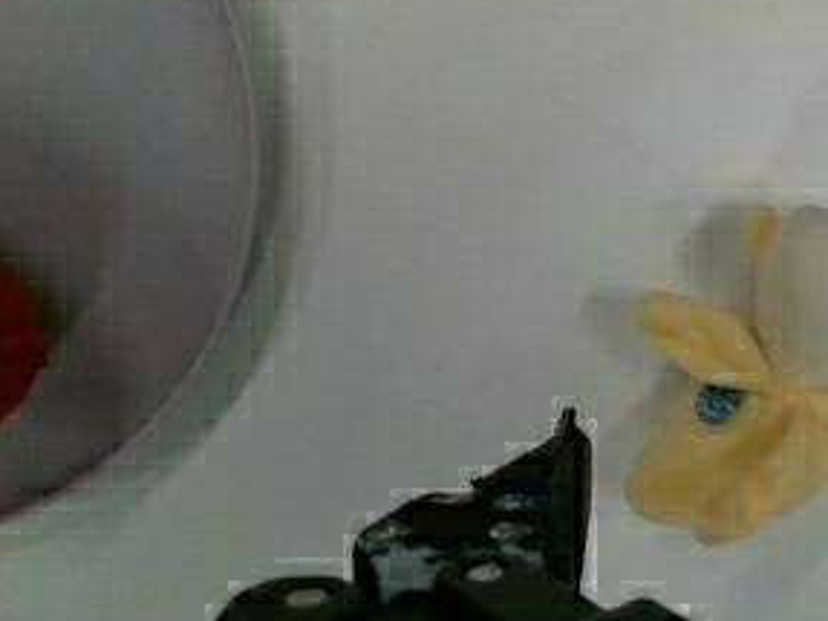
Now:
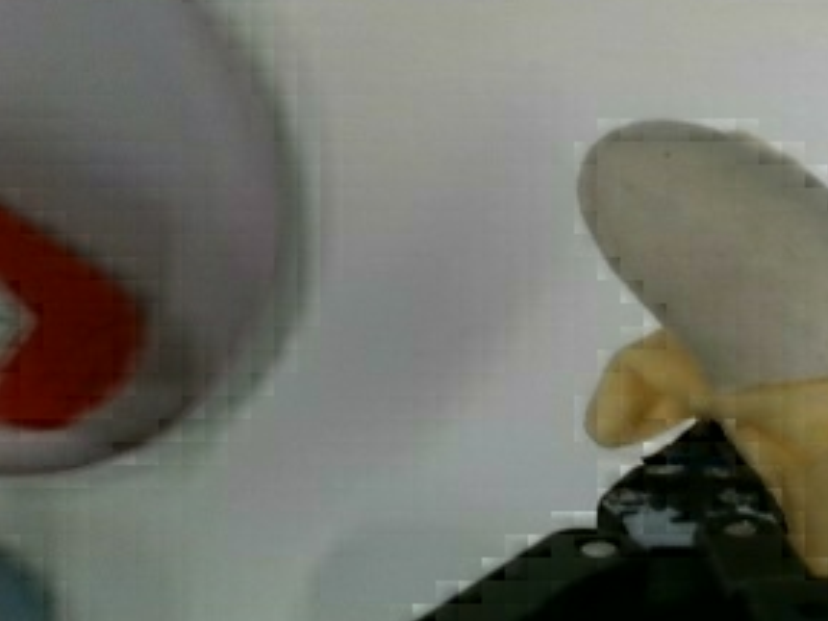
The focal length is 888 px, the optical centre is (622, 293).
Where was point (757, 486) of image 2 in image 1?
on the gripper
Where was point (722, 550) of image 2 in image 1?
on the gripper
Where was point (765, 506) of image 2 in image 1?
on the gripper
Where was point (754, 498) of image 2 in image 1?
on the gripper
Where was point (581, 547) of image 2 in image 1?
on the gripper
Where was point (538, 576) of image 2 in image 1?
on the gripper
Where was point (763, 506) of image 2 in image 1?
on the gripper
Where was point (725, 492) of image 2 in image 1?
on the gripper
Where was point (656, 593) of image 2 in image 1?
on the gripper
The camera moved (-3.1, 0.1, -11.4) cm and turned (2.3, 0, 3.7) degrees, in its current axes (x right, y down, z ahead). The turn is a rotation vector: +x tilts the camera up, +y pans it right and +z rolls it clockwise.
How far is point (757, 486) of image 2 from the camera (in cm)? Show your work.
Match in image 1: it moves with the camera, so can't triangulate
Depth by eye ≈ 13.2 cm
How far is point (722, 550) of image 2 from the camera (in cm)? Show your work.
Match in image 1: it moves with the camera, so can't triangulate
Depth by eye ≈ 10.7 cm
